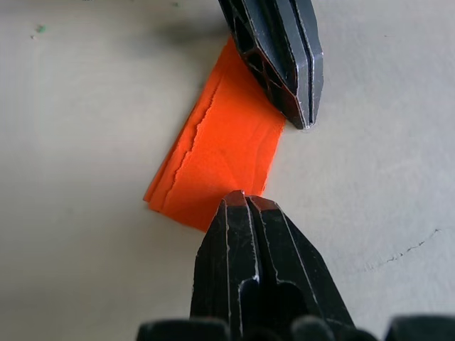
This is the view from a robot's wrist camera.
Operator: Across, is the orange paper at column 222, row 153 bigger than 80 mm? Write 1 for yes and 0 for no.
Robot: 0
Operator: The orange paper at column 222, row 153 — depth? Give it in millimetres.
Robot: roughly 114 mm
